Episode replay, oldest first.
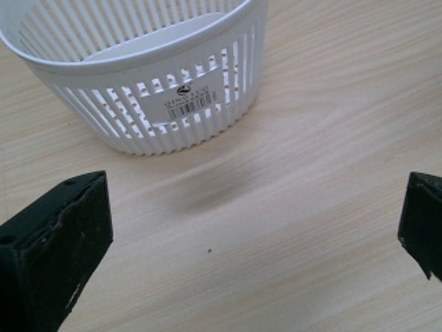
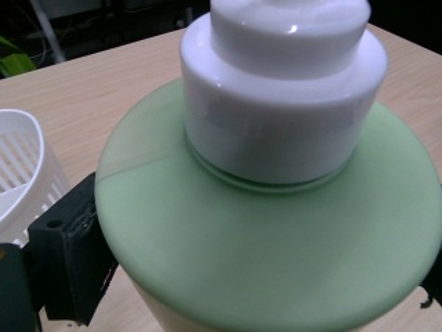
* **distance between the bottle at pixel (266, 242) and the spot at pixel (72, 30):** 2.104 m
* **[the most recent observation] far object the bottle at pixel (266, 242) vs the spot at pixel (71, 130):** the spot at pixel (71, 130)
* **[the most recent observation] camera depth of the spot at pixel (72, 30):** 1.786 m
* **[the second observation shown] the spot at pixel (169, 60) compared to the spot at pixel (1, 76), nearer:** the spot at pixel (169, 60)
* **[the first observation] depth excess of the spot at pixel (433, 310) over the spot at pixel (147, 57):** 0.026 m
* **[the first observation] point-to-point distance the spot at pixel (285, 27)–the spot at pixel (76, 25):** 0.181 m
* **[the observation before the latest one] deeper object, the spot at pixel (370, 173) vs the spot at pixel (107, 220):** the spot at pixel (370, 173)
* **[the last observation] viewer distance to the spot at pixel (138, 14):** 1.168 m
